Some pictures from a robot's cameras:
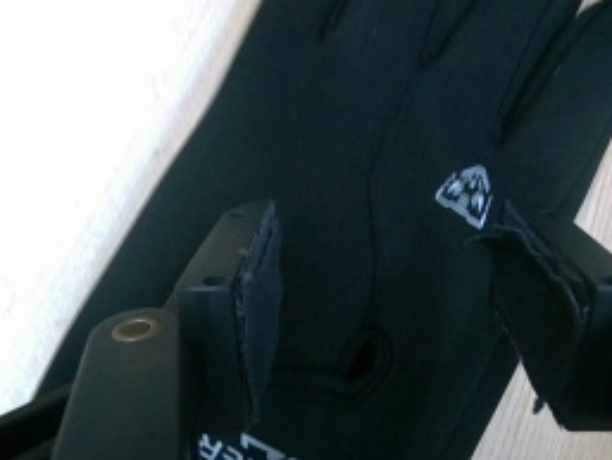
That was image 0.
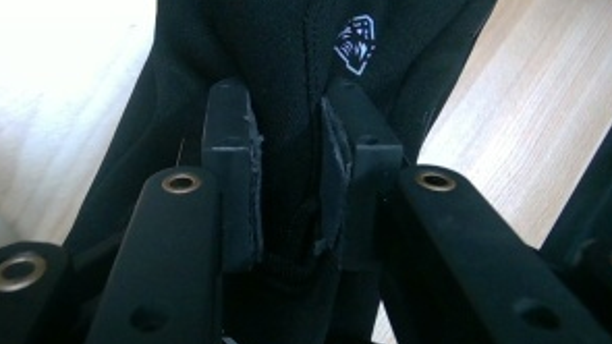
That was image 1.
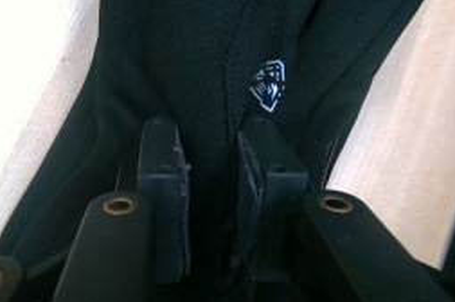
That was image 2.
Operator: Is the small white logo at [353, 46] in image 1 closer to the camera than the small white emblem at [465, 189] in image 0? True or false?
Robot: true
